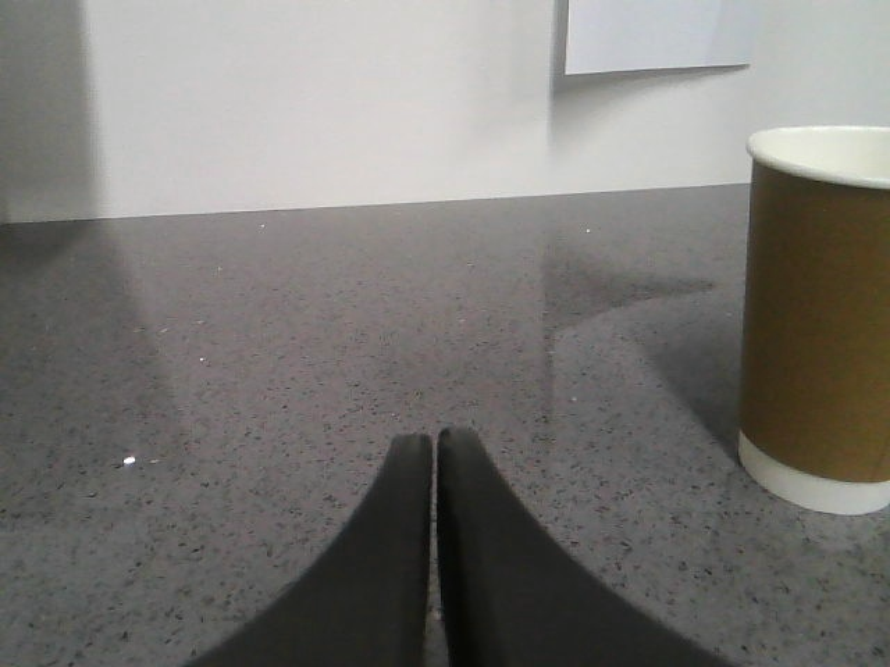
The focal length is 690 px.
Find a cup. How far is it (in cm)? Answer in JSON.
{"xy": [819, 320], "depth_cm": 23.4}
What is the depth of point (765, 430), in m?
0.263
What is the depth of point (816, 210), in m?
0.223
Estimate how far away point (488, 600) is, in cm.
7.0
